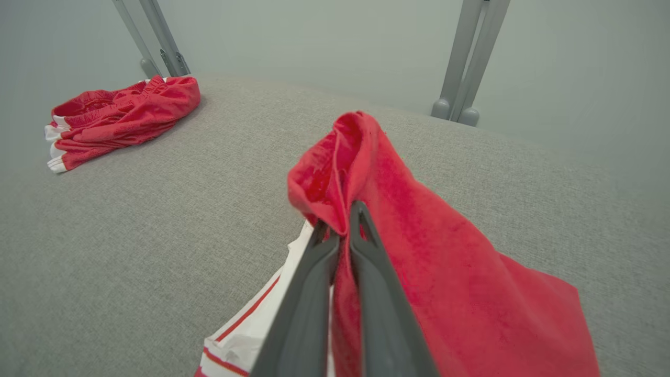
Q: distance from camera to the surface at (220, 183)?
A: 28.6cm
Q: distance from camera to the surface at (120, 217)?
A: 26.7cm
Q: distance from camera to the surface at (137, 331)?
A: 19.6cm
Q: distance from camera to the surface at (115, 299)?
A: 21.4cm
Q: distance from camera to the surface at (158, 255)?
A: 23.5cm
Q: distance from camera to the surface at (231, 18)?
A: 77.3cm
